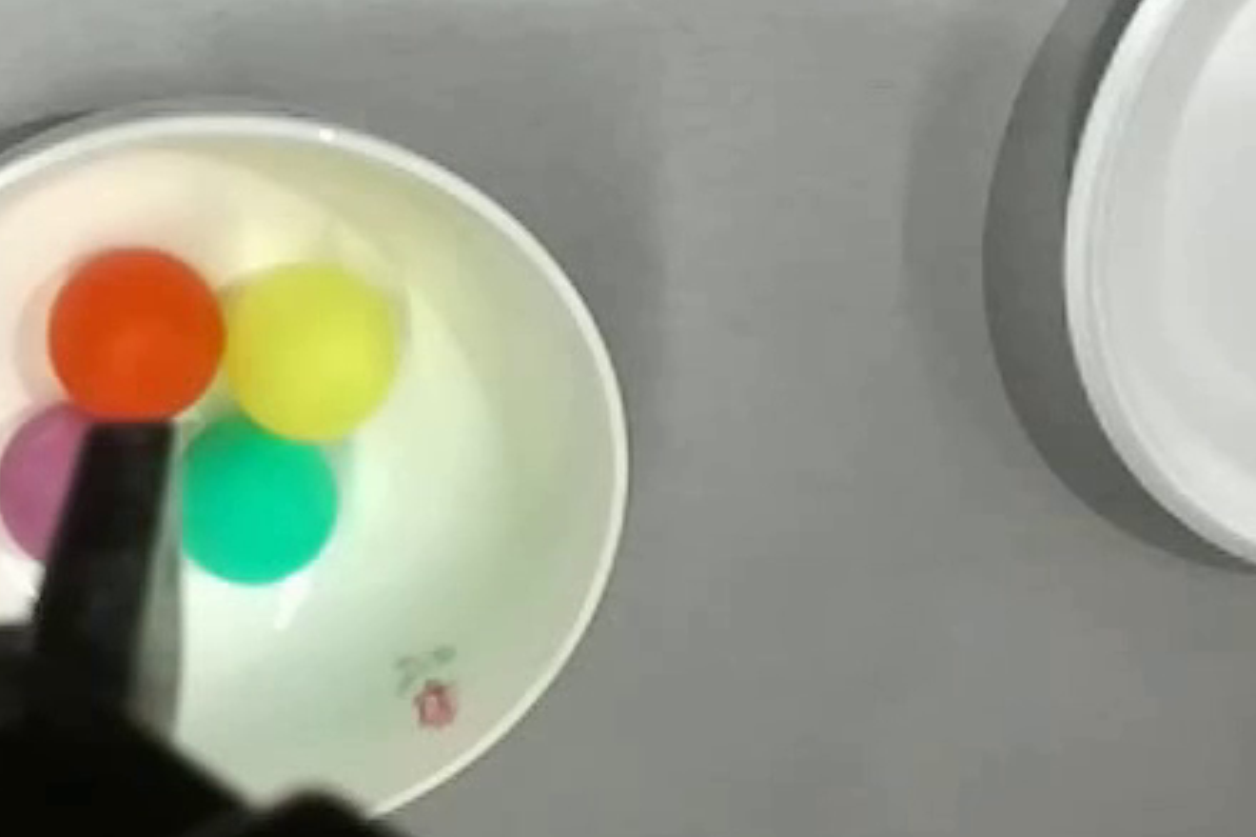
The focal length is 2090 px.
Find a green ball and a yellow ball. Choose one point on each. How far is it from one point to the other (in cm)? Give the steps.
Green ball: pixel (249, 469), depth ≈ 47.5 cm
Yellow ball: pixel (312, 321), depth ≈ 46.5 cm
Offset in the image plane ≈ 3.7 cm
Depth offset = 47.5 − 46.5 = 1.0 cm
Distance = √(offset in the image plane² + depth offset²) = √(3.7² + 1.0²) = 3.8 cm
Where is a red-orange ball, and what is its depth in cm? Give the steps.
Location: (135, 312)
Edges: (49, 334), (224, 334)
Apparent span = 224 − 49 = 175 px
Actual span ≈ 3.8 cm
Distance from the camera = focal length × actual span / apparent span = 2090 × 3.8 / 175 = 45.4 cm
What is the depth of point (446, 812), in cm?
57.1
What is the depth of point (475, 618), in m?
0.48
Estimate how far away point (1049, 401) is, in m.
0.53
